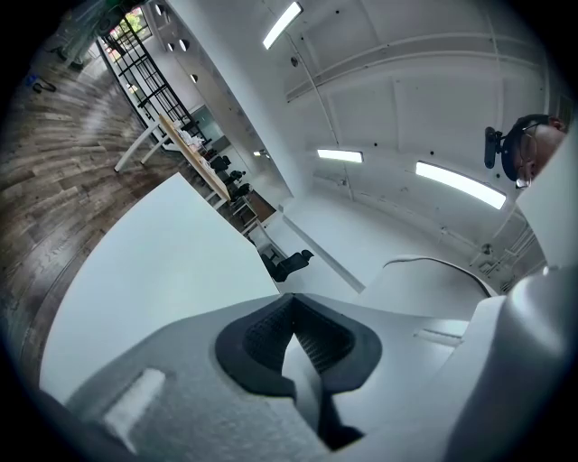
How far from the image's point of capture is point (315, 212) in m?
3.645

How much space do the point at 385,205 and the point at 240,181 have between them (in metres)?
4.687

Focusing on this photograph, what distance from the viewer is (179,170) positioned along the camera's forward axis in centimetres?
245.9

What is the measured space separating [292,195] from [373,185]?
2430 mm

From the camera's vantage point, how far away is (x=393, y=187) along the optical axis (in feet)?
7.287

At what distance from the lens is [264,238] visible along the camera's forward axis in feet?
12.853

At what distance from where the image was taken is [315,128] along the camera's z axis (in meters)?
2.915

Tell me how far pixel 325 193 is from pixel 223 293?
4064 millimetres

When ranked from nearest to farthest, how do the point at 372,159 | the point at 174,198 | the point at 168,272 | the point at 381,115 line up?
1. the point at 168,272
2. the point at 174,198
3. the point at 381,115
4. the point at 372,159

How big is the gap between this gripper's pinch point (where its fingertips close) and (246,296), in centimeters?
25.0

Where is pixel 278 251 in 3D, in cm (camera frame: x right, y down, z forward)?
(-23.3, 47.3, 273.5)

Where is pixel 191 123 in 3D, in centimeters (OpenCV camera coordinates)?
(-243.7, -261.4, 244.1)

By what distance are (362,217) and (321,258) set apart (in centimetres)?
131.0

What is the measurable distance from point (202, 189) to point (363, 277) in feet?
14.708

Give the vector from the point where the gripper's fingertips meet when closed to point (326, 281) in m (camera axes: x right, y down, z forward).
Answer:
(0.683, 0.974, 2.335)

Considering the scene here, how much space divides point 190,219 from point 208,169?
132.2 centimetres

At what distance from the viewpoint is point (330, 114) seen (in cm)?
230.0

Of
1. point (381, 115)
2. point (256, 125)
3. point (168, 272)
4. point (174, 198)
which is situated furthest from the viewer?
point (256, 125)

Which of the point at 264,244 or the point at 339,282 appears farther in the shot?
the point at 264,244

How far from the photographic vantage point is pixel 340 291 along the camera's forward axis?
221.5 centimetres

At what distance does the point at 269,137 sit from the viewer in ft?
10.253

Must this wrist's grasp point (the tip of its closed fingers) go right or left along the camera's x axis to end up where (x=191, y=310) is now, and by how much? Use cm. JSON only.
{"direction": "left", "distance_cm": 13.9}

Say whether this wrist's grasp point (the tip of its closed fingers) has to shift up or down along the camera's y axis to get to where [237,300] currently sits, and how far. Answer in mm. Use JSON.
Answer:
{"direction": "down", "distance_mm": 100}

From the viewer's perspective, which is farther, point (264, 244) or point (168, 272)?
point (264, 244)

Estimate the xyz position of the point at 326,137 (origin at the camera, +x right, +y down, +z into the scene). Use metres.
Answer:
(0.873, -2.178, 2.867)

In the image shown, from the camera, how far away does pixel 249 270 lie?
0.454m

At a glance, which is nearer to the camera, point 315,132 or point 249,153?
point 315,132
